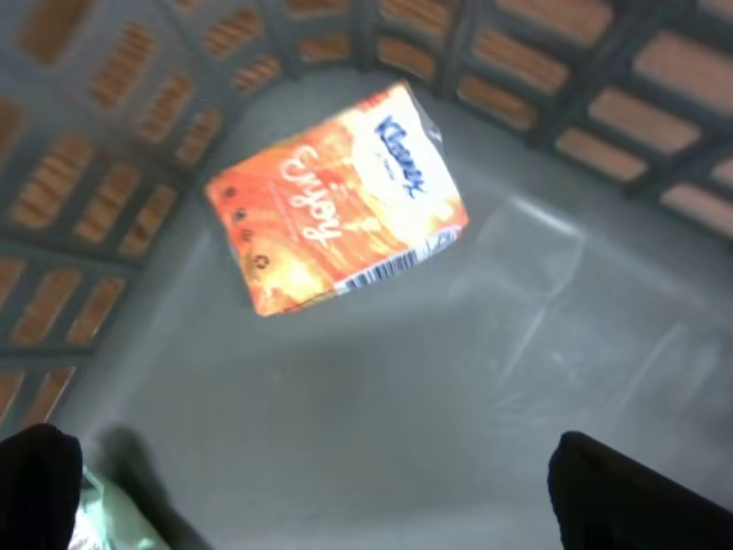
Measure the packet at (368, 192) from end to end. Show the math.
Physical size: about 7.5 cm
Edges: (237, 258), (442, 156)
Apparent size = sqrt((442 - 237)^2 + (258 - 156)^2) = 229 px
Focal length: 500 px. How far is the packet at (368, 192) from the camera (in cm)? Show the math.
Depth = focal length * physical size / apparent size = 500 * 7.5 / 229 = 16.4 cm
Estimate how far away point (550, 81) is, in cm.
13.3
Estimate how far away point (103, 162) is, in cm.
14.0
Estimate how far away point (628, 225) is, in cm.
16.4
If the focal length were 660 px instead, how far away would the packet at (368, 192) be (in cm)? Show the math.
Depth = focal length * physical size / apparent size = 660 * 7.5 / 229 = 21.6 cm
